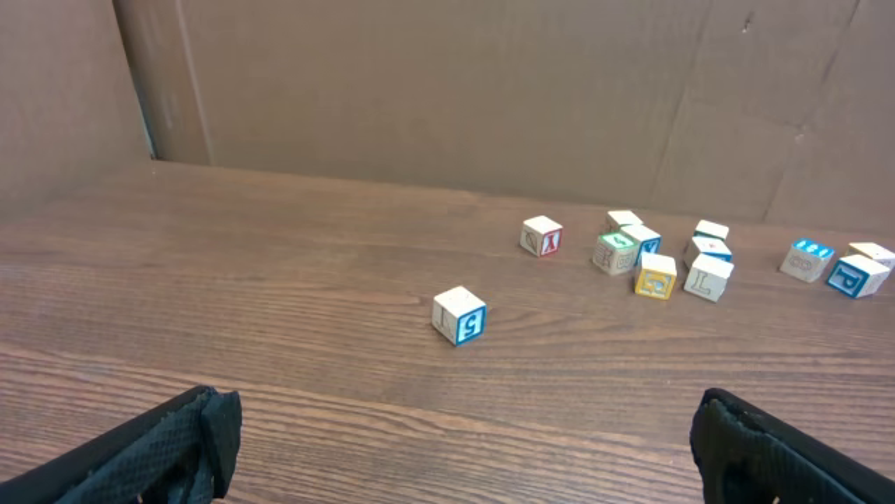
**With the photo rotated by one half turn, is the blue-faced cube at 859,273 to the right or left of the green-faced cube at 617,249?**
left

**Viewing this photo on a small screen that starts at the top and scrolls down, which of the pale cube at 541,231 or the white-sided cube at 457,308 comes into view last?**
the white-sided cube

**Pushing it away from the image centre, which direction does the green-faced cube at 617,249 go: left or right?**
right

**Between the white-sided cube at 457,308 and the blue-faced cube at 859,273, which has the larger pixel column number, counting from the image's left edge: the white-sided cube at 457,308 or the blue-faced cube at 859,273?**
the blue-faced cube

